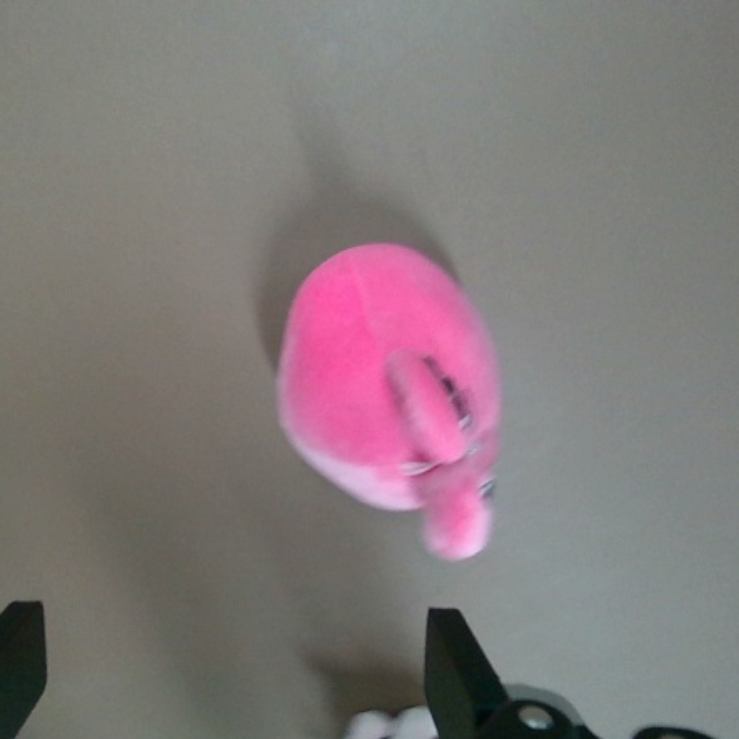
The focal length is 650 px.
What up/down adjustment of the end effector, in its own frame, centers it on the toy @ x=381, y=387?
Up by 52 millimetres.

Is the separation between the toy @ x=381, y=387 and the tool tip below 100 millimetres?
No.

